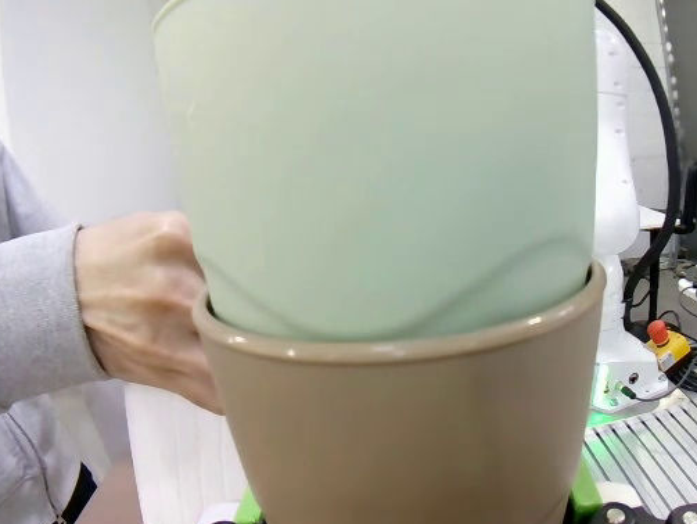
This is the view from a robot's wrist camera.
the brown cup @ (405,429) depth (from camera): 7.0 centimetres
distance from camera to the point at (452,117): 6.3 centimetres
the point at (523,485) camera range: 7.8 centimetres
the mint green cup @ (384,150) → the brown cup @ (405,429) length: 3.9 centimetres
depth offset the point at (81,17) relative to the point at (640,488): 154.9 centimetres
sensor-to-mint green cup @ (384,150) distance: 6.5 centimetres
the point at (650,501) depth from viewpoint: 54.6 centimetres
